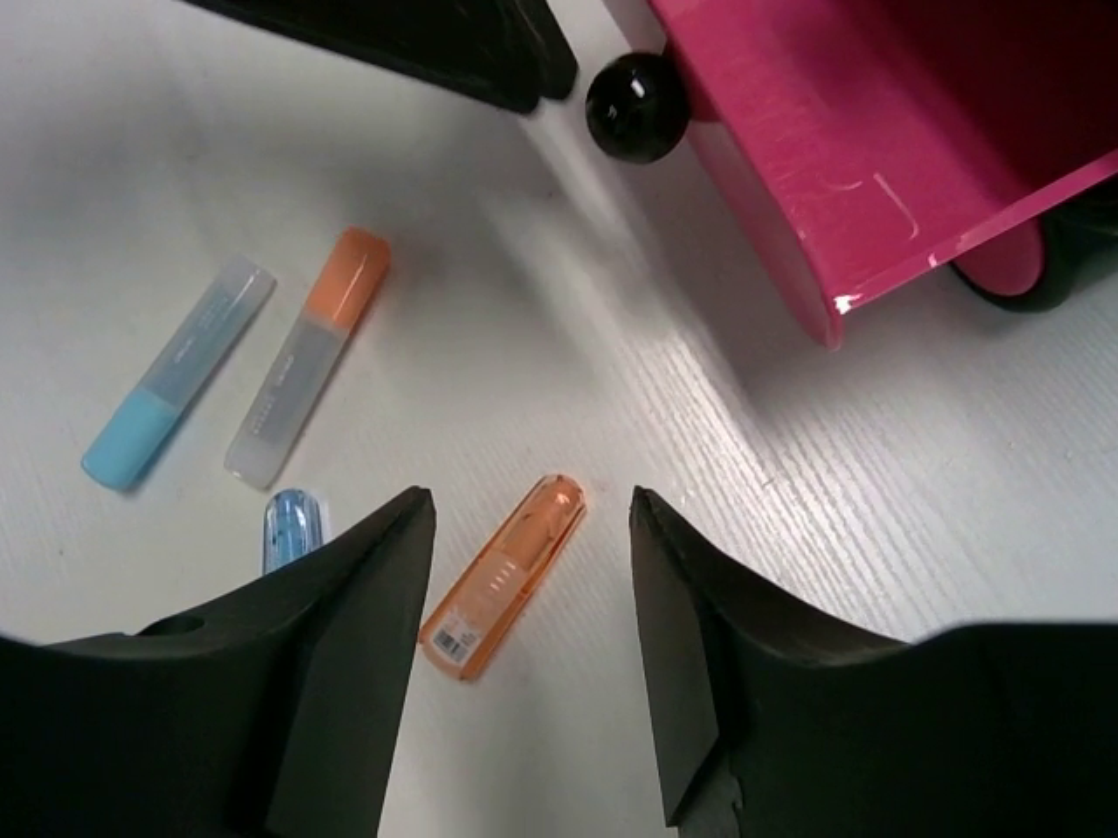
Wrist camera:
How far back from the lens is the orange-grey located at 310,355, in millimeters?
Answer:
roughly 292 mm
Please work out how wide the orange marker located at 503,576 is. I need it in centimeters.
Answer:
roughly 2.5 cm
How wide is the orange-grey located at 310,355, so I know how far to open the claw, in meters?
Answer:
roughly 0.023 m
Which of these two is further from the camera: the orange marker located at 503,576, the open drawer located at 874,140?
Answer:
the orange marker
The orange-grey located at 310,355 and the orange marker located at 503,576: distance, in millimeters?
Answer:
roughly 127 mm
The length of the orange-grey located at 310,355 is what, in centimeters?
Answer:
roughly 11.8 cm
